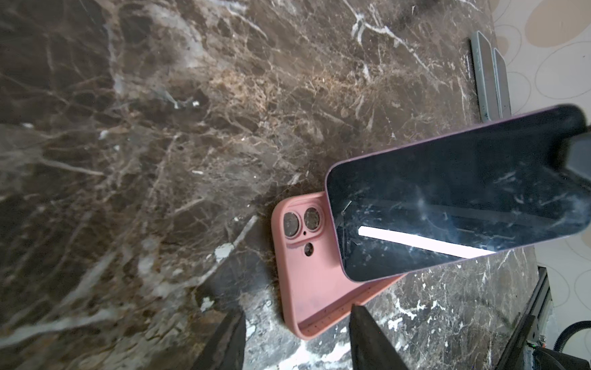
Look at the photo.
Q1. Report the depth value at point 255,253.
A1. Roughly 0.121 m.

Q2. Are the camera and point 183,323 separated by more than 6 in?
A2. no

